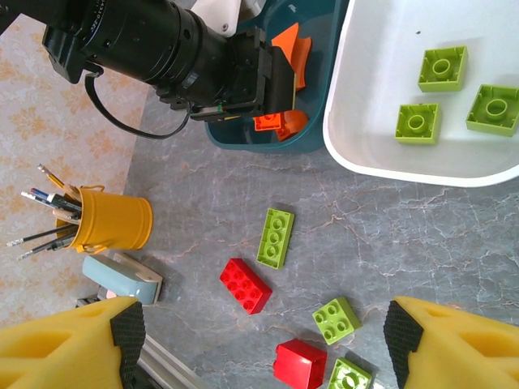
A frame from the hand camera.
tell me up or down in the wrist image to point at the white container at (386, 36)
Answer: up
Is the white container on the left or right of the gripper as seen in the photo?
Answer: right
How far forward must the end effector still travel before its fingertips draw even with the white container, in centimeters? Leave out the unit.
Answer: 29.3
